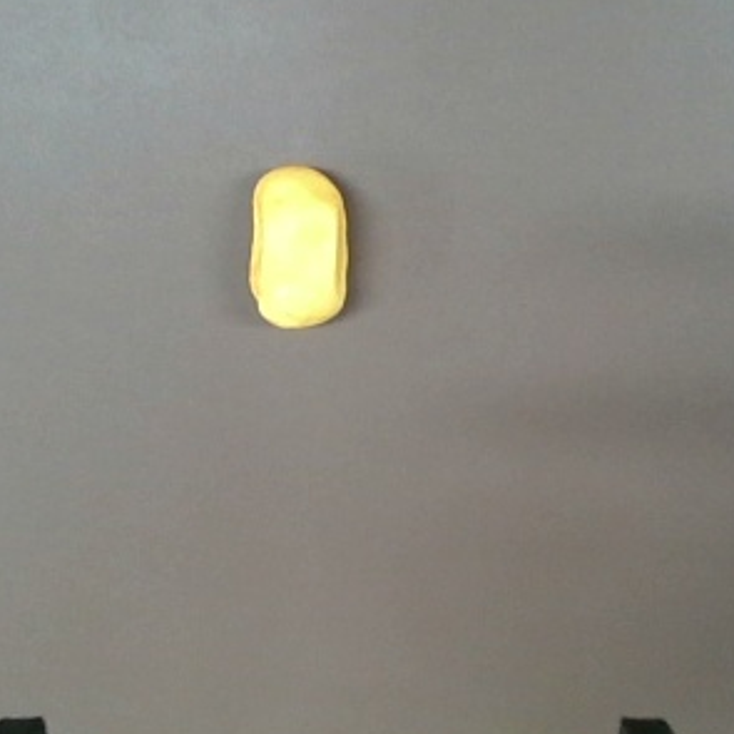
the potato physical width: 5.5 centimeters.
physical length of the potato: 9.0 centimeters.
